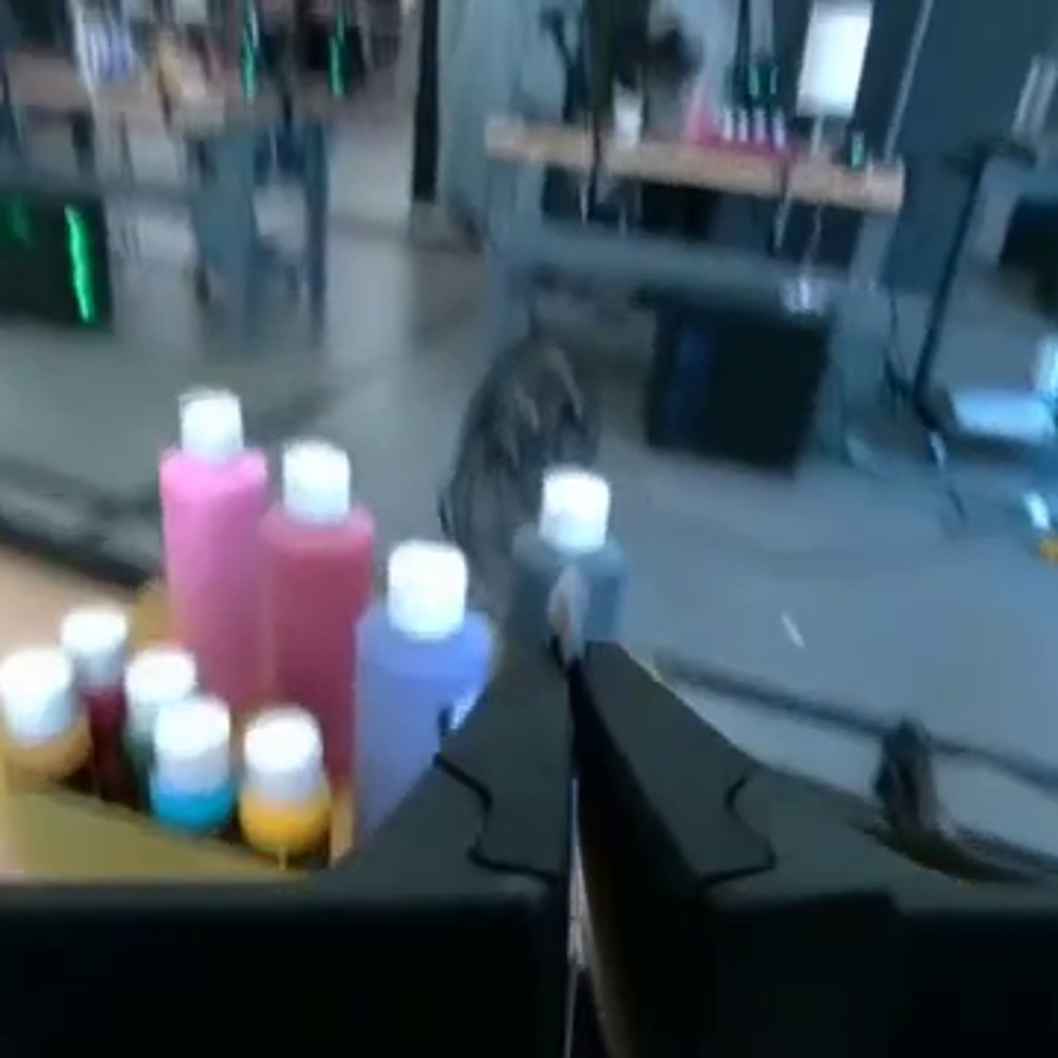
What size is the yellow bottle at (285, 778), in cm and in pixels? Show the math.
Physical span ≈ 5.3 cm
Edge pixels: (285, 709), (285, 859)
Apparent span = 859 - 709 = 150 px
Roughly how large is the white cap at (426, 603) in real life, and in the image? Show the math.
Physical span ≈ 3.4 cm
Edge pixels: (426, 542), (426, 639)
Apparent span = 639 - 542 = 97 px
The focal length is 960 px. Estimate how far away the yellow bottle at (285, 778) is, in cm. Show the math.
Depth = focal length * physical span / apparent span = 960 * 5.3 / 150 = 33.9 cm
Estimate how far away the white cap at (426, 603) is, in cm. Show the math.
Depth = focal length * physical span / apparent span = 960 * 3.4 / 97 = 33.6 cm
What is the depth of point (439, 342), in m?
3.70
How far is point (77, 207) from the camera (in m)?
3.30
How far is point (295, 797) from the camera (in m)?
0.34
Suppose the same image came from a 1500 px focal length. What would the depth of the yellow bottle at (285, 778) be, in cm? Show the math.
Depth = focal length * physical span / apparent span = 1500 * 5.3 / 150 = 53.0 cm
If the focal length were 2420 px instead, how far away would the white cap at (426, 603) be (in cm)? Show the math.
Depth = focal length * physical span / apparent span = 2420 * 3.4 / 97 = 84.8 cm
